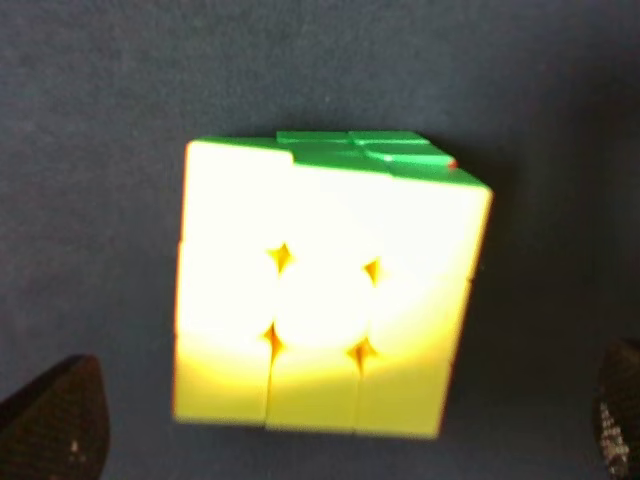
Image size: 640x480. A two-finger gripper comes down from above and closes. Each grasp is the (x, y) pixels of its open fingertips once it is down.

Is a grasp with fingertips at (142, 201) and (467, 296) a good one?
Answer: Yes

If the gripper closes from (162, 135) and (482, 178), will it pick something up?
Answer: Yes

